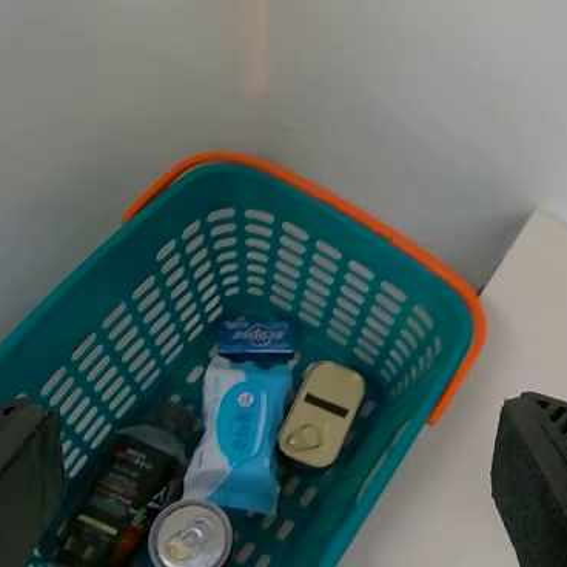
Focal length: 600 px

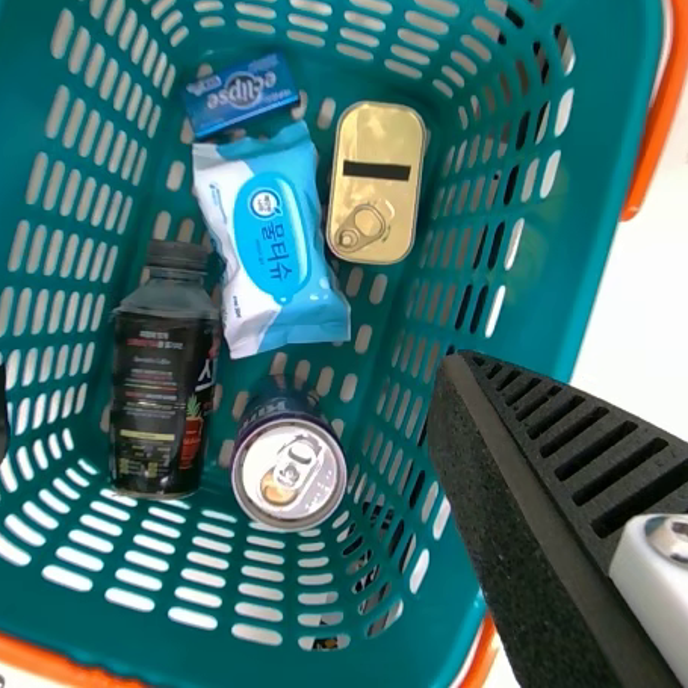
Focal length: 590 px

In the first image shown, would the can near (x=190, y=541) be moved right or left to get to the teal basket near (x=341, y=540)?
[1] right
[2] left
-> 1
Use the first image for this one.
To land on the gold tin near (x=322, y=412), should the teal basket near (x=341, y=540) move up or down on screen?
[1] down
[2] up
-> 2
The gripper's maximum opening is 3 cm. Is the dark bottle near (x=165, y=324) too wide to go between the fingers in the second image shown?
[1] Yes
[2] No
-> 1
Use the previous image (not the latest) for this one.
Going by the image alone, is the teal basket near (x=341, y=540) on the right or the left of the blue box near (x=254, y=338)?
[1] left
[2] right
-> 2
